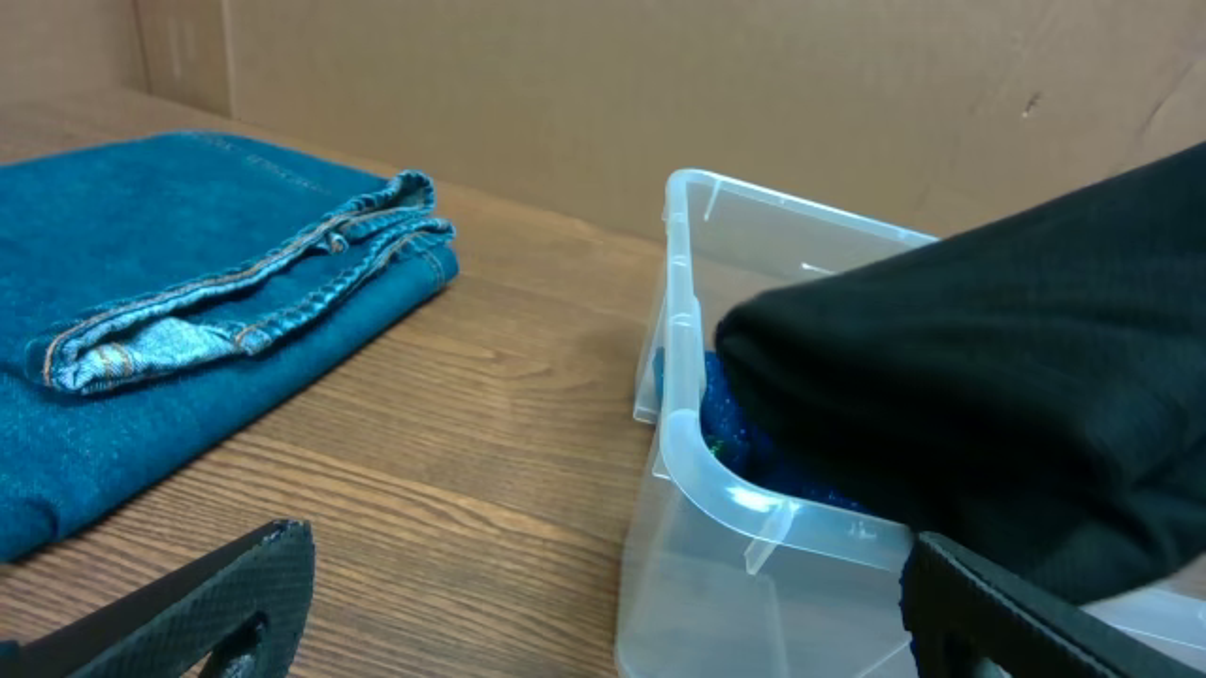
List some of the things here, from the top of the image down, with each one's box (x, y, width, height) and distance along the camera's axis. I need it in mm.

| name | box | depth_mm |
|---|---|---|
| dark blue fabric | [0, 132, 458, 429] | 276 |
| clear plastic bin | [616, 170, 590, 508] | 178 |

